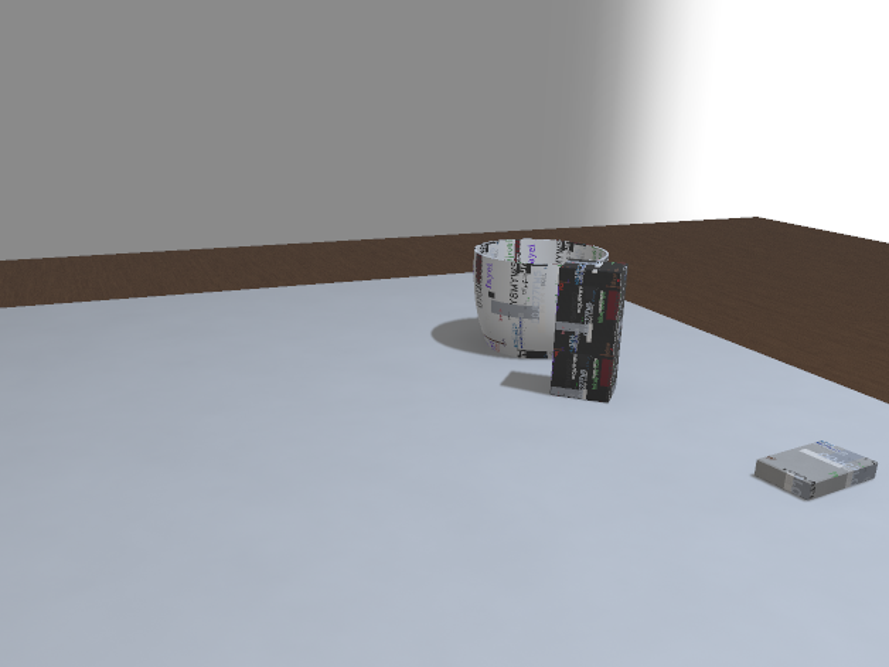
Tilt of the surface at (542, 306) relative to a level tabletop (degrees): 84
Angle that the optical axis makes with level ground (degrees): 16
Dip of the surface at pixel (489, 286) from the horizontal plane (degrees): 87
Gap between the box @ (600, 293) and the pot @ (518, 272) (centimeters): 4.3
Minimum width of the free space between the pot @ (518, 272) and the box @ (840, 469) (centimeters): 23.5
